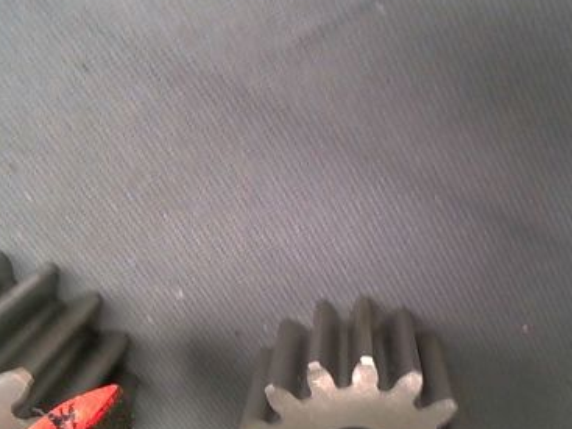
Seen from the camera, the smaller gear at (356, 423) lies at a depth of 100 mm.
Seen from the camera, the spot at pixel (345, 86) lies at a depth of 108 mm.
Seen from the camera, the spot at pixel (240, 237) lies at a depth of 119 mm.
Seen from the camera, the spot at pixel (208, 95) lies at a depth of 111 mm.
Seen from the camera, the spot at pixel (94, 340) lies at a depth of 125 mm.
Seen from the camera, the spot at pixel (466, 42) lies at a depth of 104 mm.
